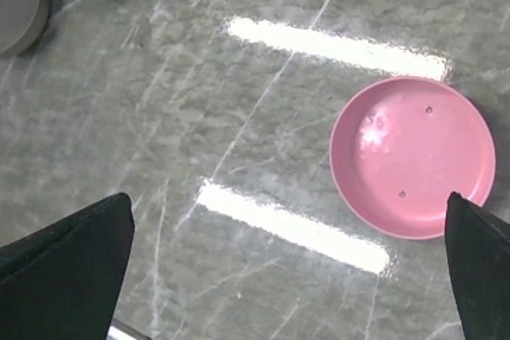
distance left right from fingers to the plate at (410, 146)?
7.8 cm to the right

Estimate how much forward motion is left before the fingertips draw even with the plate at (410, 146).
Approximately 16.3 cm

